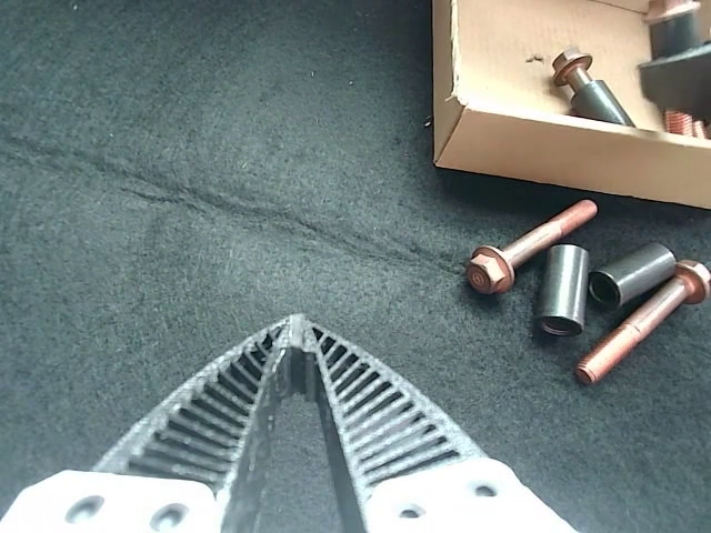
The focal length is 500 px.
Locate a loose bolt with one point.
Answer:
(534, 243)

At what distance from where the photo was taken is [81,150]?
0.214 meters

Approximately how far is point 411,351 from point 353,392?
0.092m

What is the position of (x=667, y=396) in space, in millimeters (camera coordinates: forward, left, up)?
(209, -132, -57)

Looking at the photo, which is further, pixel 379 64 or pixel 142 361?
pixel 379 64

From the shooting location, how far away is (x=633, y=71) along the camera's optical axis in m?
0.299

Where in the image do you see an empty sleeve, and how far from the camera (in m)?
[560, 289], 0.209 m

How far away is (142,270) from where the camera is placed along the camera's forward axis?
0.635 ft

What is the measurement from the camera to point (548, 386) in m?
0.200

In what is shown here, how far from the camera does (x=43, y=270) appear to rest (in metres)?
0.186

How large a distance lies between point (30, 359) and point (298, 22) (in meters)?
0.206

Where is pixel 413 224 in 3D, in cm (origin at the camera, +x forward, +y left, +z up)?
(22.4, -3.0, 1.5)

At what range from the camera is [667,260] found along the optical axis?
0.739 feet

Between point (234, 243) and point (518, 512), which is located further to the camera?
point (234, 243)

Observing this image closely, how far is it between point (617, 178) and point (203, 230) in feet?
0.626

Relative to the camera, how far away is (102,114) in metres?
0.223

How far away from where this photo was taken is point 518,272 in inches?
8.82

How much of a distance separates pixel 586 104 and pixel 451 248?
114 mm

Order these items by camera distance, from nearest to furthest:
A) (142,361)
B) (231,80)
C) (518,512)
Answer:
(518,512) → (142,361) → (231,80)
